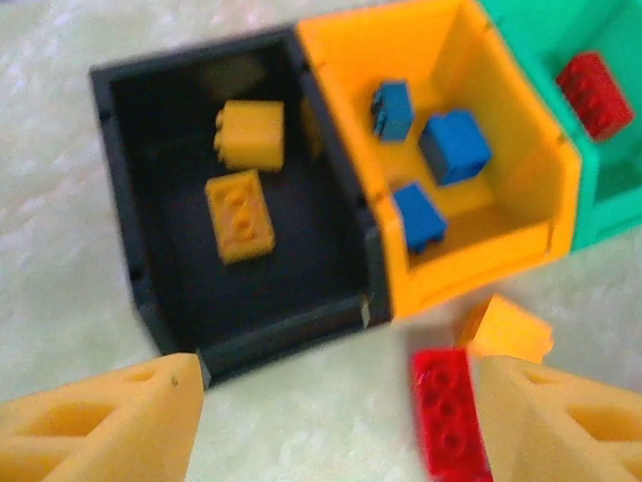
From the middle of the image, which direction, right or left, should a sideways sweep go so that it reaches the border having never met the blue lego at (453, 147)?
left
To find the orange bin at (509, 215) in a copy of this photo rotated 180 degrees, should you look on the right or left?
left
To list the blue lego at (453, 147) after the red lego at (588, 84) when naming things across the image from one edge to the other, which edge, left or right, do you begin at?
right
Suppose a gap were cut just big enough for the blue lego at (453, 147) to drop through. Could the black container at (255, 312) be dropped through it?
no
